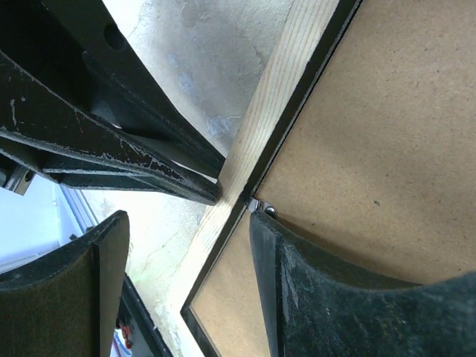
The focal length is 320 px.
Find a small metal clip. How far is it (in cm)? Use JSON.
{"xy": [259, 206], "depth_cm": 14.9}
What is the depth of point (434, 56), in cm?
8.3
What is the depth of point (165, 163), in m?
0.131
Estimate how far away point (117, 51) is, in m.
0.114
